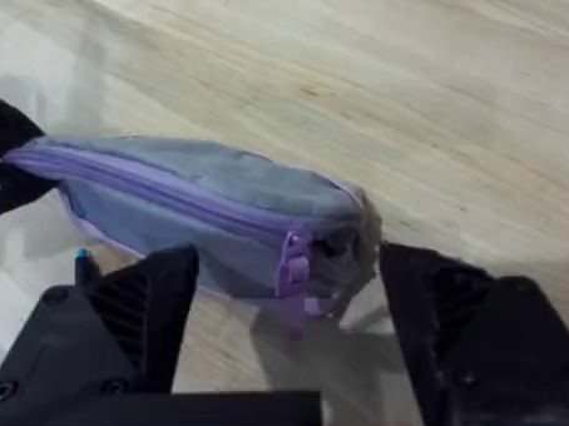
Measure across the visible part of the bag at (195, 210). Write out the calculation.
Physical size ≈ 19.7 cm
Edge pixels: (10, 151), (356, 261)
Apparent size = √((356 − 10)² + (261 − 151)²) = 363 px
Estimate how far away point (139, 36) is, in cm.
36.1
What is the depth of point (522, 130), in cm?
24.5
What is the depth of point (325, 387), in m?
0.262
